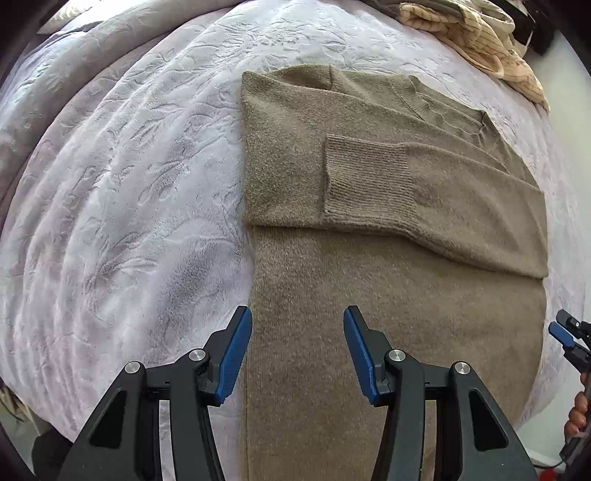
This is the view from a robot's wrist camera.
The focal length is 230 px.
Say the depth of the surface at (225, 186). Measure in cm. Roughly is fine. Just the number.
17
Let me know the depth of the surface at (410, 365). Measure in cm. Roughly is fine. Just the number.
7
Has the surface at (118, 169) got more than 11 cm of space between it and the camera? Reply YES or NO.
YES.
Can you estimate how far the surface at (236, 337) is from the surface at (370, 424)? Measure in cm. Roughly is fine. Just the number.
14
